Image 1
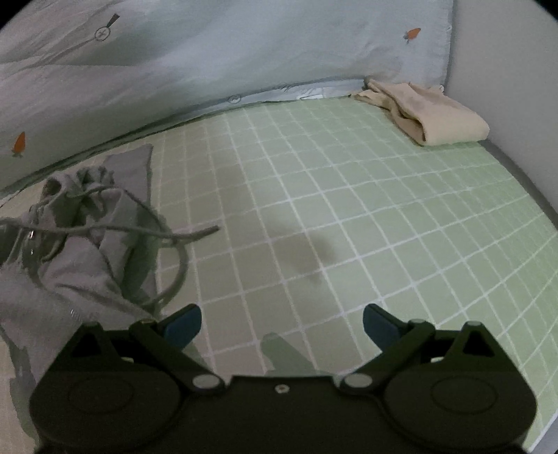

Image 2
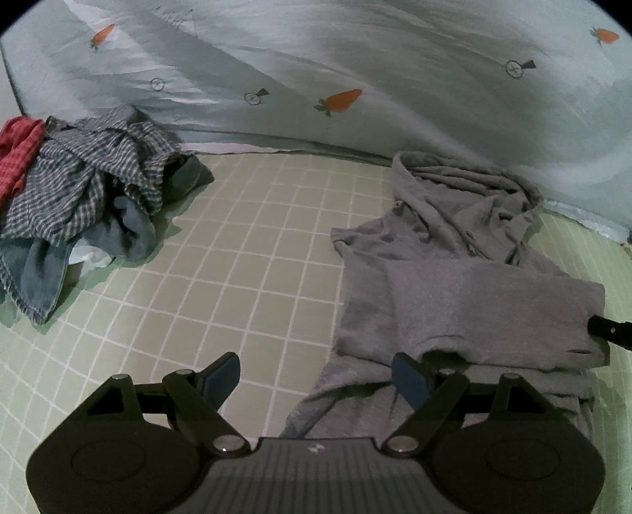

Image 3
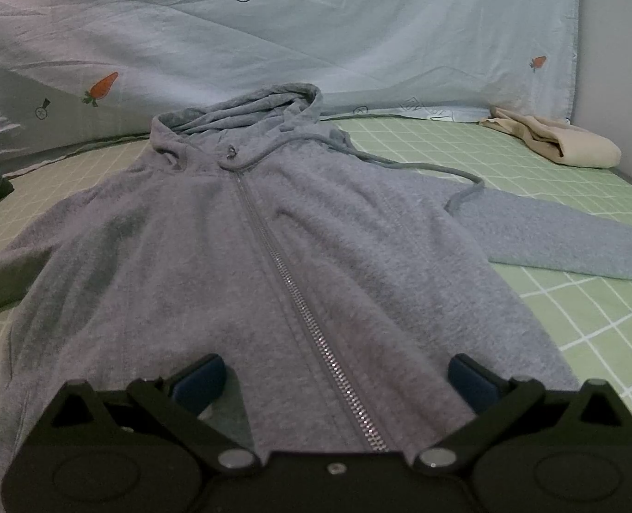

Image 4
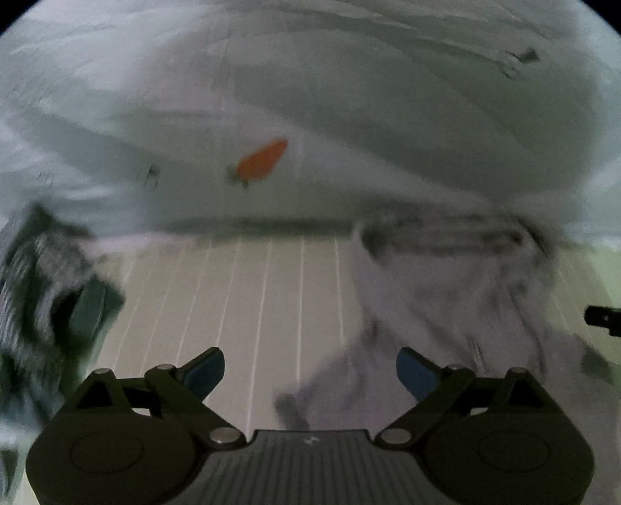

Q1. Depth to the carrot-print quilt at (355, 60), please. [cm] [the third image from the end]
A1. 30.7 cm

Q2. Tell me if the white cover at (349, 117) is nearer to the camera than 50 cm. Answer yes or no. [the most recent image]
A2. yes

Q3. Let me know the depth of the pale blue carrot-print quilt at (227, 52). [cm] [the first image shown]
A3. 34.7 cm

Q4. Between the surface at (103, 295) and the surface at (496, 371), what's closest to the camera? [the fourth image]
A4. the surface at (496, 371)

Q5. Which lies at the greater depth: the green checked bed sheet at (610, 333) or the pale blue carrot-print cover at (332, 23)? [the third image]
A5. the pale blue carrot-print cover

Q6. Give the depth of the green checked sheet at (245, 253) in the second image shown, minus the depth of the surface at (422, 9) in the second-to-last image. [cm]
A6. -14.6 cm

